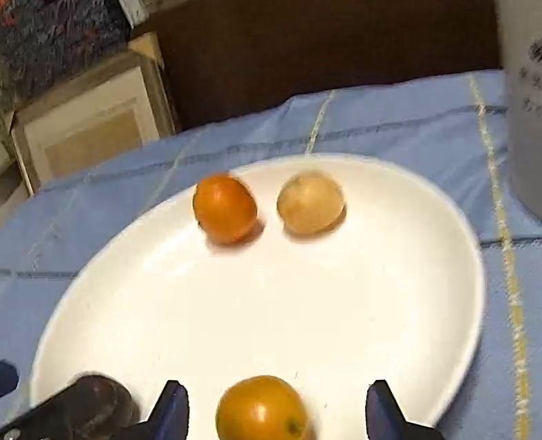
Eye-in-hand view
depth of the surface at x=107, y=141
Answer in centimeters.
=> 116.2 cm
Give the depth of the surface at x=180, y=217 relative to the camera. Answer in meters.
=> 0.317 m
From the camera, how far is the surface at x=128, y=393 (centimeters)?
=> 20.0 cm
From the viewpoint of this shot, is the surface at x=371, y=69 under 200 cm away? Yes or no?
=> yes
